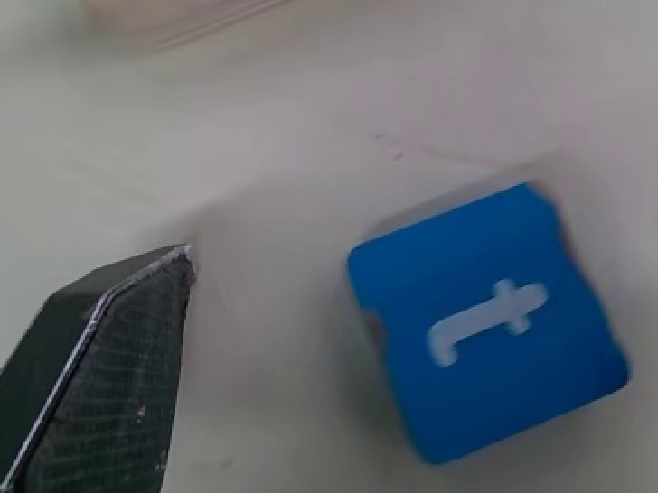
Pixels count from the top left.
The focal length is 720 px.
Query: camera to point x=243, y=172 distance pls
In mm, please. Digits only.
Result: 104
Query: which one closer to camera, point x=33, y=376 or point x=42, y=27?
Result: point x=33, y=376
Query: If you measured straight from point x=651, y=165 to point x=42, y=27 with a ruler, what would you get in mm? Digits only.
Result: 92
